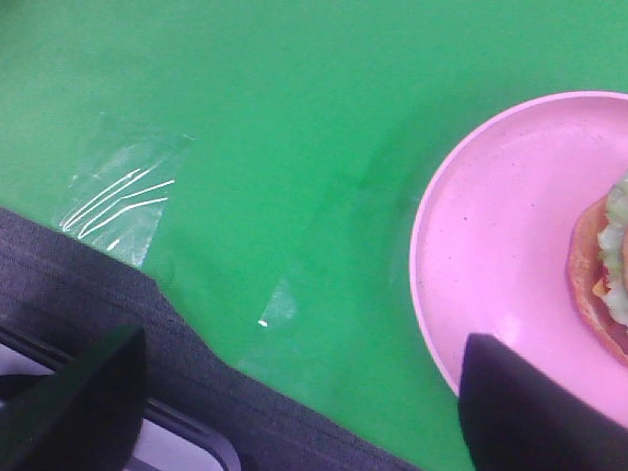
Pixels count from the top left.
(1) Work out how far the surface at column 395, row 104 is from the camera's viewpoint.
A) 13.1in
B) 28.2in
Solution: A
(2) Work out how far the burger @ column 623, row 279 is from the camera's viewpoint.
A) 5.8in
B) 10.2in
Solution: B
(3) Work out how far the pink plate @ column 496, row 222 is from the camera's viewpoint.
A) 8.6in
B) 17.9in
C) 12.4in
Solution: C
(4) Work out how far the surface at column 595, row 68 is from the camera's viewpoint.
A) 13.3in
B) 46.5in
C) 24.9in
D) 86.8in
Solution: A
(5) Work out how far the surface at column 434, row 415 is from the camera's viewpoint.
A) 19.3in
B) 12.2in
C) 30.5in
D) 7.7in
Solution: B
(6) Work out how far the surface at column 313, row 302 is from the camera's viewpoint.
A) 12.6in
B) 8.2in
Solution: A
